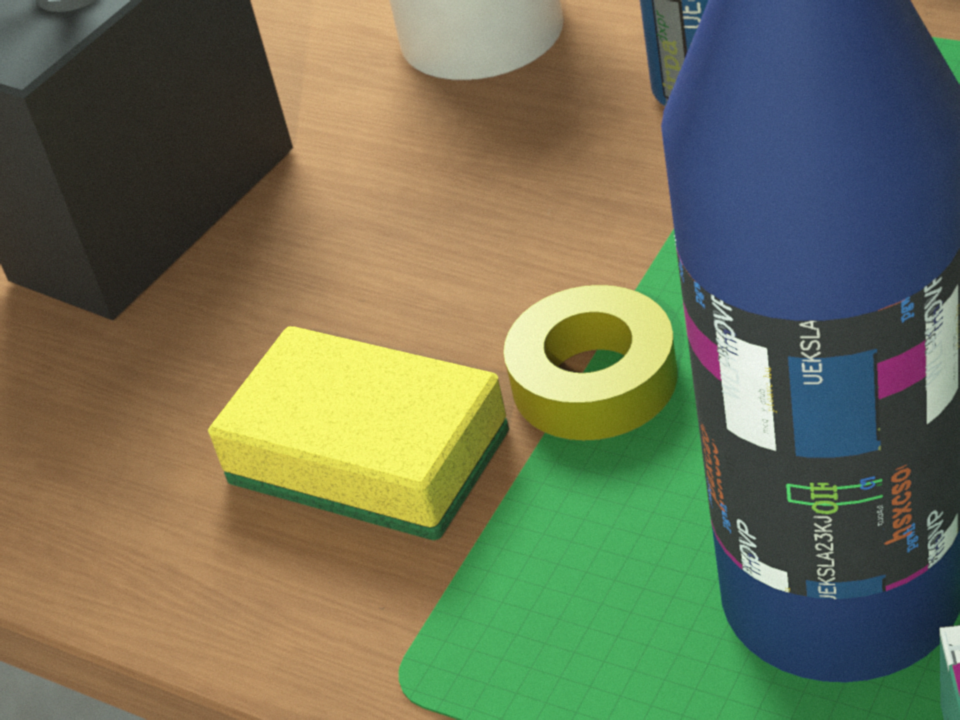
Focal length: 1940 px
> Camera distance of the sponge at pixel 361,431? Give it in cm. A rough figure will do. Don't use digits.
sixty-six centimetres
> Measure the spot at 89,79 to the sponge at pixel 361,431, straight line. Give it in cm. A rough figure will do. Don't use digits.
eighteen centimetres
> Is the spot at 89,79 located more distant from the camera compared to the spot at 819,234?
yes
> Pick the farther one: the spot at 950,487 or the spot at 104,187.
the spot at 104,187
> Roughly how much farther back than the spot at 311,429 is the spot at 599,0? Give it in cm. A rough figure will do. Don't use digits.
twenty-one centimetres
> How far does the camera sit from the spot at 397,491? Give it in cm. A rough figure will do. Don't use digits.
sixty-five centimetres
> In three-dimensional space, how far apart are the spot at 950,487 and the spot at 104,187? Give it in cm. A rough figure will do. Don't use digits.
thirty-five centimetres
